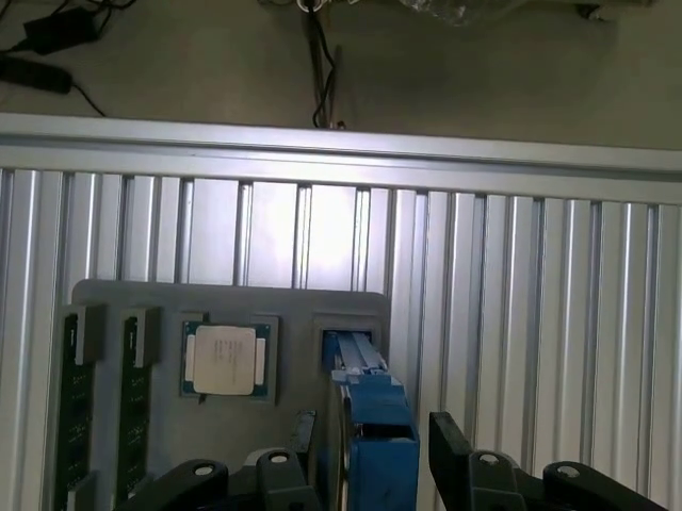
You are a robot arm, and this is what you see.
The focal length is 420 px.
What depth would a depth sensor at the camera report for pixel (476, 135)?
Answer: 1129mm
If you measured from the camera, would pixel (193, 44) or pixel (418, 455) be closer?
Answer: pixel (418, 455)
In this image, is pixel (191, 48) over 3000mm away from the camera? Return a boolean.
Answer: false
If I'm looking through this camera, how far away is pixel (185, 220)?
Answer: 282mm
